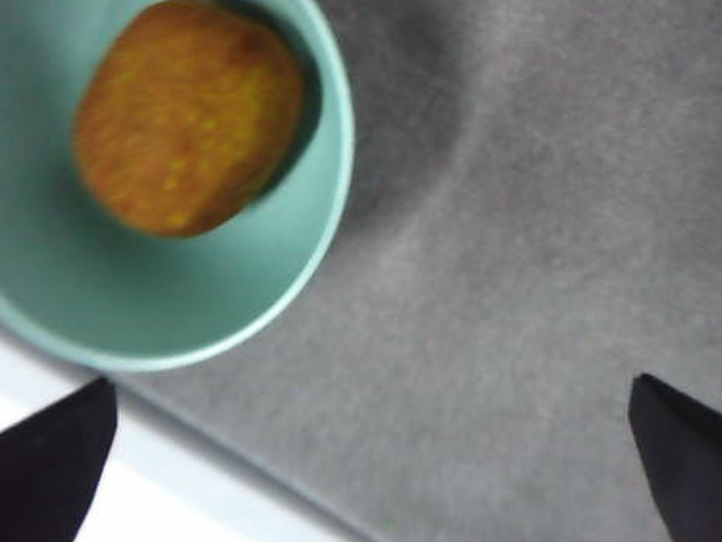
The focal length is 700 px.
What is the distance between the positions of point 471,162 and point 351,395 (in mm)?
87

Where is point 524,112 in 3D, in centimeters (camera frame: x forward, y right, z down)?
(21.1, 5.0, -4.8)

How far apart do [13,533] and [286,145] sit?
5.17 inches

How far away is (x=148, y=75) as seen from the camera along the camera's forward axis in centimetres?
18.5

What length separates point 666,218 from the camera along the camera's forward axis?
0.684ft

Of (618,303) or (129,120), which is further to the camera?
(618,303)

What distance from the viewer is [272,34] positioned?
0.197 metres

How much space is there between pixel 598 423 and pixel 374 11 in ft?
0.482

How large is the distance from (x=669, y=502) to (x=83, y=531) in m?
0.225

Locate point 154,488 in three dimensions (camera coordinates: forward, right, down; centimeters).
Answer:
(25.9, -7.4, 7.8)

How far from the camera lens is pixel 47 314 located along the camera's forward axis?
0.633 feet

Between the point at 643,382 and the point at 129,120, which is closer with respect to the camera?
the point at 643,382

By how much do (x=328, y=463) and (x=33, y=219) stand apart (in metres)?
0.122

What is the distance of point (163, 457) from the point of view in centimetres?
25.7

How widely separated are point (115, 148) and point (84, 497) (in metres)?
0.106

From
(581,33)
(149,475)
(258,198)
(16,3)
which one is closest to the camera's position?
(16,3)

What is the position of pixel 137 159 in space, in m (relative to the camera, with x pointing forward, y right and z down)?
(0.190, -0.061, -0.030)

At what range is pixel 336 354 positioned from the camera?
23.6 centimetres

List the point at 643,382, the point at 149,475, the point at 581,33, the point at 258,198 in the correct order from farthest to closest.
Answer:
the point at 149,475 > the point at 258,198 > the point at 581,33 > the point at 643,382

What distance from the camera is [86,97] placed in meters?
0.197

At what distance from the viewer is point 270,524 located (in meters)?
0.252

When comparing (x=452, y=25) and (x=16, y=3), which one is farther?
(x=452, y=25)

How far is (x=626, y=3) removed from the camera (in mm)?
201
